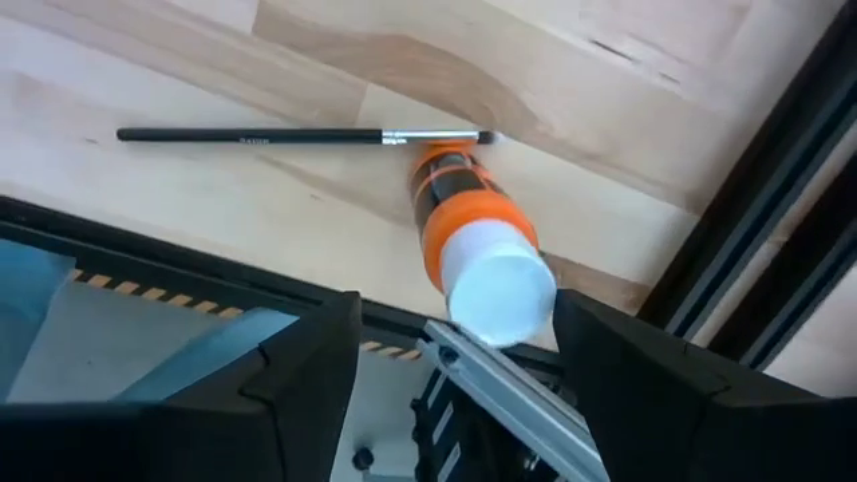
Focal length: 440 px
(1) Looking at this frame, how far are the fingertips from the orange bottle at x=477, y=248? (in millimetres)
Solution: Approximately 16 millimetres.
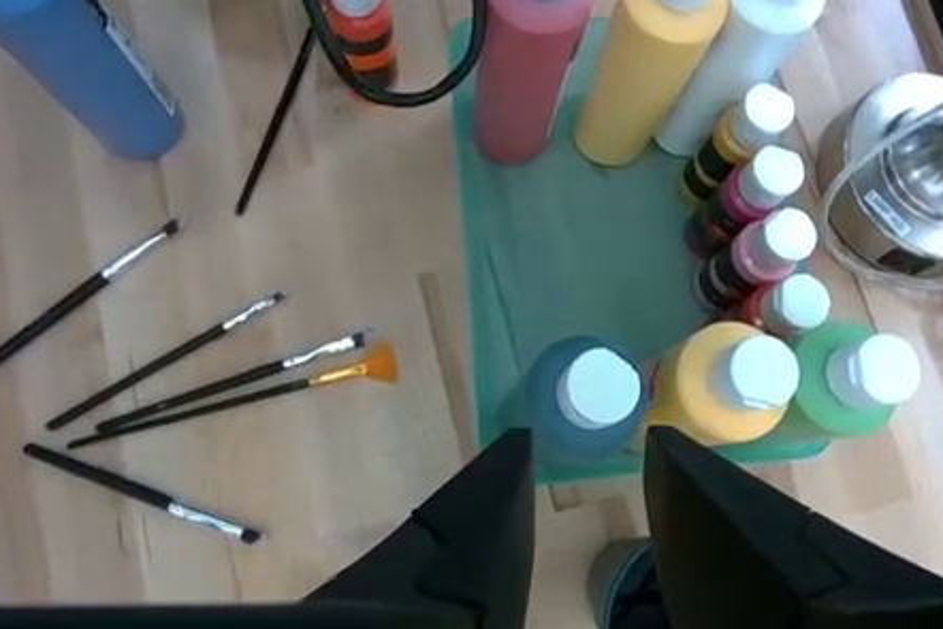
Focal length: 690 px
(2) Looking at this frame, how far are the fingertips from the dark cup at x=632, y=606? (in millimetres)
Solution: Approximately 292 millimetres.
